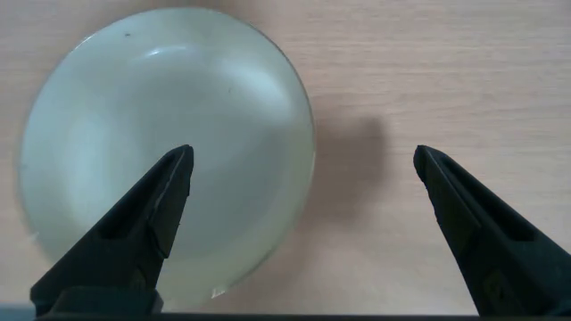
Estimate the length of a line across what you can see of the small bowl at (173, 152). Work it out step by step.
True size ≈ 16.3 cm
Edges: (38, 94), (301, 207)
Apparent size = √((301 − 38)² + (207 − 94)²) = 286 px
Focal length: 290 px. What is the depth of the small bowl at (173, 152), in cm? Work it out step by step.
Depth = focal length × true size / apparent size = 290 × 16.3 / 286 = 16.5 cm
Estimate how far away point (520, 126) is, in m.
0.162
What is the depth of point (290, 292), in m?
0.147
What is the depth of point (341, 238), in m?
0.152
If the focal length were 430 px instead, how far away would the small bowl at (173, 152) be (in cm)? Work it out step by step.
Depth = focal length × true size / apparent size = 430 × 16.3 / 286 = 24.5 cm
